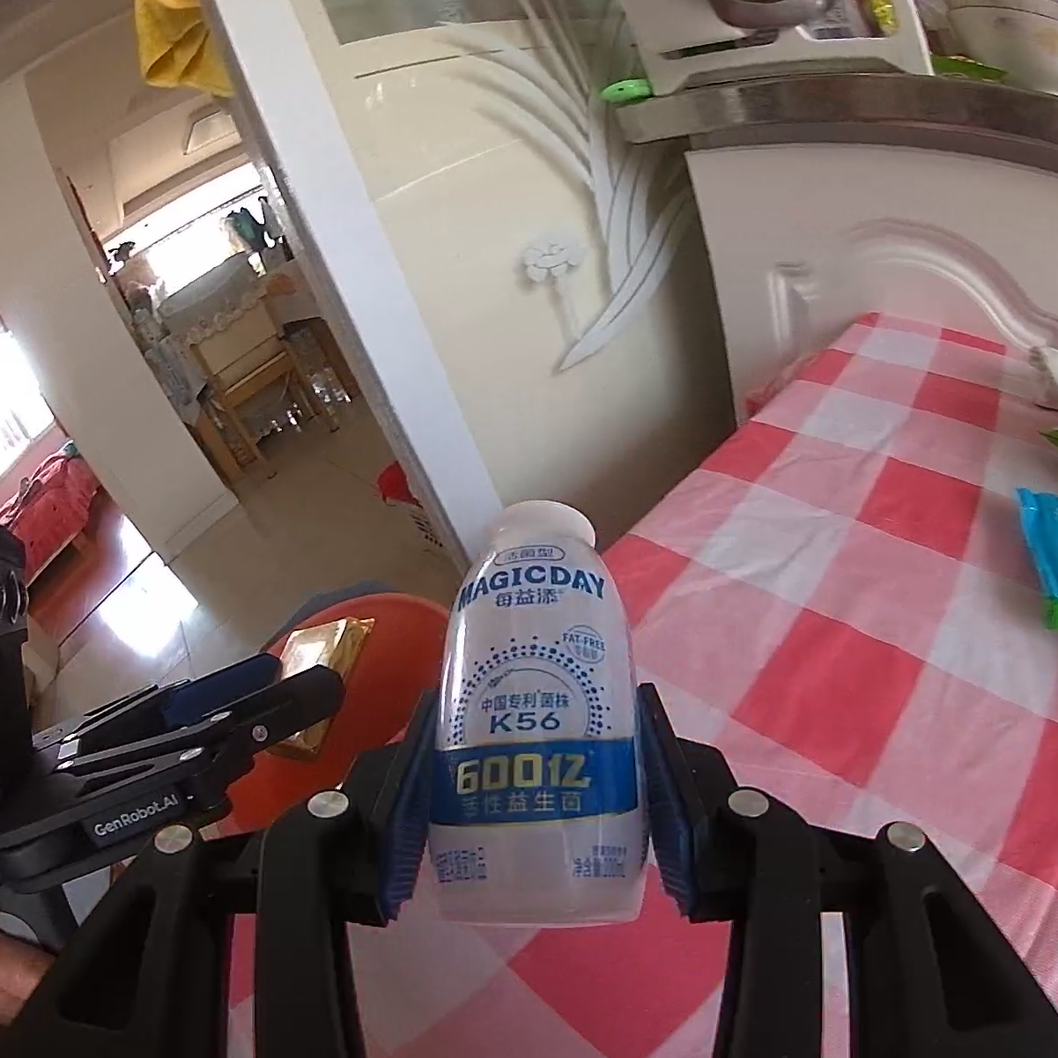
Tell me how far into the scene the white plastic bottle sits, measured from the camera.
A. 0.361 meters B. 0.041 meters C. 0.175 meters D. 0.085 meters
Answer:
D. 0.085 meters
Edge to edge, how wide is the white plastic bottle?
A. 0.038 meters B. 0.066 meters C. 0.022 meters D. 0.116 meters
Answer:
A. 0.038 meters
